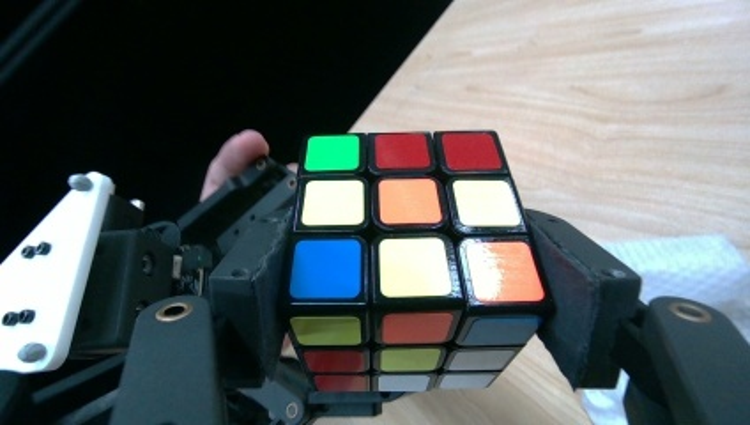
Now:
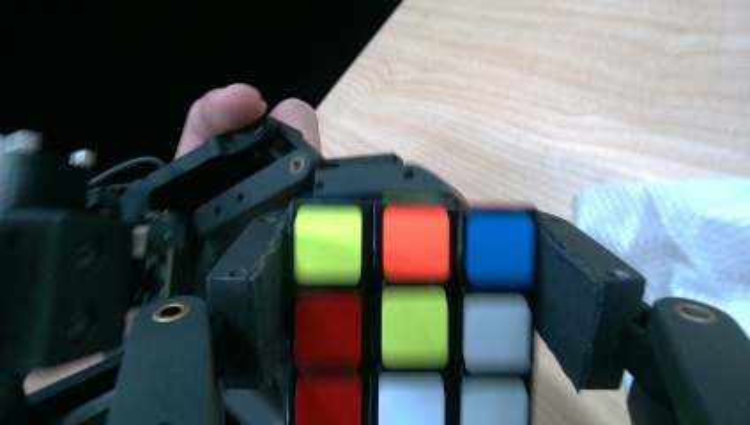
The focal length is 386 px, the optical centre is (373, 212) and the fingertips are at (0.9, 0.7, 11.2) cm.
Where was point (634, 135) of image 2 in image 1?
[580, 205]
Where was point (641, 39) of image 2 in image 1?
[576, 127]
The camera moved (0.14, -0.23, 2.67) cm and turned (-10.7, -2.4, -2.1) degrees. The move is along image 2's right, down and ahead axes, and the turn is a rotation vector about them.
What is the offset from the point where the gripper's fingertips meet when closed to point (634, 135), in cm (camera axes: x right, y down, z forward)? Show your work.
In image 1: (580, 205)
Lens distortion: small
With the camera's turn undone = (580, 205) rotated by (10.7, 2.4, 2.1) degrees = (607, 139)
Shift in x = 607 - 634 = -27 px
Pixels from centre = 607 - 373 = 234 px
Depth = (focal length · move right - pixels from centre · move ahead) / shift = (386 · 0.14 - 234 · 2.67) / (-27) = (54.04 - 624.78) / (-27) = -570.74 / (-27) = 21.1 cm
Right of the camera = (x - centre x) · depth / focal length = (634 - 373) · 21.1 / 386 = 14.3 cm
Down from the camera = (y - centre y) · depth / focal length = (135 - 212) · 21.1 / 386 = -4.2 cm
From the fingertips = (right, down, depth) - fingertips = (14.3, -4.2, 21.1) - (0.9, 0.7, 11.2) = (13.4, -4.9, 9.9) cm
Between the fingers? no
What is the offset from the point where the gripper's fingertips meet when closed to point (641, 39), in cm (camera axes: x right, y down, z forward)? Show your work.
In image 1: (576, 127)
Lens distortion: small
With the camera's turn undone = (576, 127) rotated by (10.7, 2.4, 2.1) degrees = (615, 53)
Shift in x = 615 - 641 = -26 px
Pixels from centre = 615 - 373 = 242 px
Depth = (focal length · move right - pixels from centre · move ahead) / shift = (386 · 0.14 - 242 · 2.67) / (-26) = (54.04 - 646.14) / (-26) = -592.1 / (-26) = 22.8 cm
Right of the camera ≈ 16.0 cm
Down from the camera ≈ -10.3 cm
From the fingertips = (right, down, depth) - fingertips = (16.0, -10.3, 22.8) - (0.9, 0.7, 11.2) = (15.1, -11.0, 11.6) cm
Between the fingers? no
